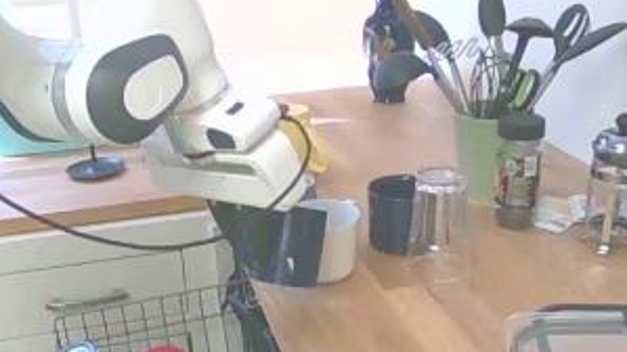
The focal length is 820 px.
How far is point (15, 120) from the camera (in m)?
0.779
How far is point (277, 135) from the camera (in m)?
0.804
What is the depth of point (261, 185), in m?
0.817
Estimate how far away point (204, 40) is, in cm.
77.4
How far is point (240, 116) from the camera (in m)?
0.791
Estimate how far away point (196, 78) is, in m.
0.778
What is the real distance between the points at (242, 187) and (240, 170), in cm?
2.0
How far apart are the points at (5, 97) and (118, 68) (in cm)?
13.5
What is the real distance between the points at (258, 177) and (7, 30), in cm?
27.0
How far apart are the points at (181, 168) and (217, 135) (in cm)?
11.4
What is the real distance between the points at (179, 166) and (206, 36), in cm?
16.3
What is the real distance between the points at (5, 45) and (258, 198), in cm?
28.0
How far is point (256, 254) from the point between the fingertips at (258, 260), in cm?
2.8
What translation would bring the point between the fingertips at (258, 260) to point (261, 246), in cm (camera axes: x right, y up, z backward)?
0.3, 1.8, 2.5
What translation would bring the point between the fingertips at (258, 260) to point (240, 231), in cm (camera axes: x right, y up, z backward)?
-2.1, 3.4, 2.2
